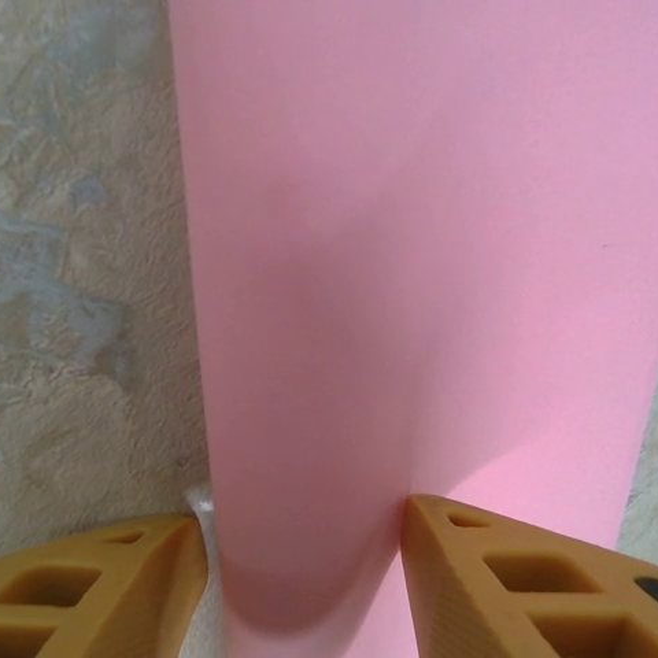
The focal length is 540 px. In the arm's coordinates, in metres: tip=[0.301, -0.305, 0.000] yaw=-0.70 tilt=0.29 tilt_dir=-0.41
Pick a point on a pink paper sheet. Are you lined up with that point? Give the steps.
Pink paper sheet: pixel (443, 192)
Spot straight below the gripper: (288, 520)
Error right in the image: about 0.022 m
Error up in the image: about 0.056 m
Image right, in the arm's axes = (cos(yaw), sin(yaw)) = (cos(-0.70), sin(-0.70)) = (0.765, -0.644)
Image up, in the arm's axes = (-sin(yaw), cos(yaw)) = (0.644, 0.765)
Move = error right * image right + error up * image up = 0.022 * (0.765, -0.644) + 0.056 * (0.644, 0.765) = (0.053, 0.029) m
Target = tip + move = (0.301, -0.305) + (0.053, 0.029) = (0.354, -0.276) m
Length of the move = sqrt(0.053^2 + 0.029^2) = 0.060 m
Lined up (within 0.02 m)? 0.060 >= 0.02, so no
